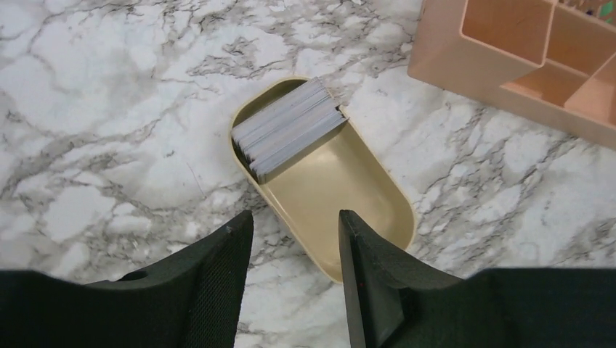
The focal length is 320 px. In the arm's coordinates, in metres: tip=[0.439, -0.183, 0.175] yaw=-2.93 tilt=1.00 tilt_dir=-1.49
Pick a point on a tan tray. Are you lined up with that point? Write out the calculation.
Tan tray: at (332, 179)
Going straight down, the gripper lands at: (269, 214)
Offset right in the image: about 0.062 m
Offset up in the image: about 0.035 m
Image right, in the arm's axes = (cos(yaw), sin(yaw)) = (cos(-2.93), sin(-2.93)) = (-0.978, -0.210)
Image up, in the arm's axes = (-sin(yaw), cos(yaw)) = (0.210, -0.978)
Move = offset right * image right + offset up * image up = 0.062 * (-0.978, -0.210) + 0.035 * (0.210, -0.978) = (-0.053, -0.047) m
New position = tip + move = (0.439, -0.183) + (-0.053, -0.047) = (0.386, -0.230) m
Distance to move = sqrt((-0.053)^2 + (-0.047)^2) = 0.071 m
Lined up (within 0.02 m)? 0.071 >= 0.02, so no
